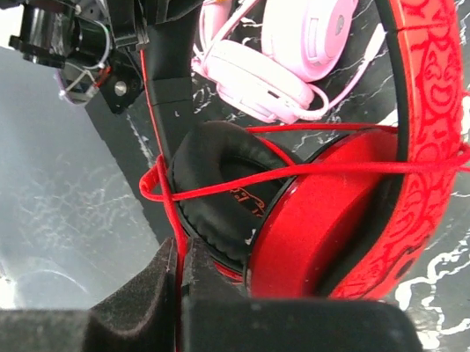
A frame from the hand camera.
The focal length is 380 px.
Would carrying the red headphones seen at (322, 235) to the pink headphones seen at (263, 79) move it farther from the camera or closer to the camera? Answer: farther
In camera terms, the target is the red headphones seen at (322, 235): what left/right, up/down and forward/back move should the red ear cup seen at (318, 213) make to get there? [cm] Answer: right: 0.2, down: 0.8, back: 0.0
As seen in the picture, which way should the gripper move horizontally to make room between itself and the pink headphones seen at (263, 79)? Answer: left
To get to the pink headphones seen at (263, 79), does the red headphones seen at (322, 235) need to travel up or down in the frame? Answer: up
